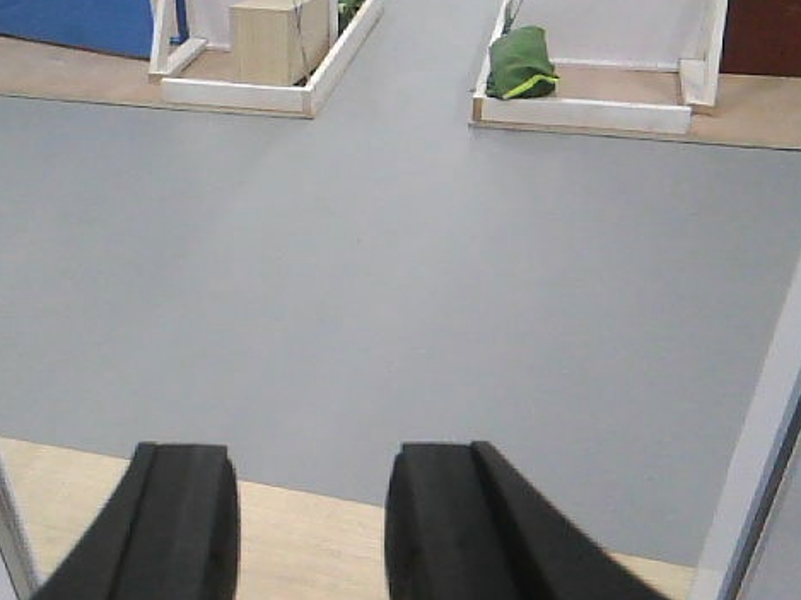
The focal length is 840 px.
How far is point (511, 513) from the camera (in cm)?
9.5
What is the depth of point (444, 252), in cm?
198.6
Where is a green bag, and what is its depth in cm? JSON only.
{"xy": [523, 72], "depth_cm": 249.9}
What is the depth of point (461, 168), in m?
2.336
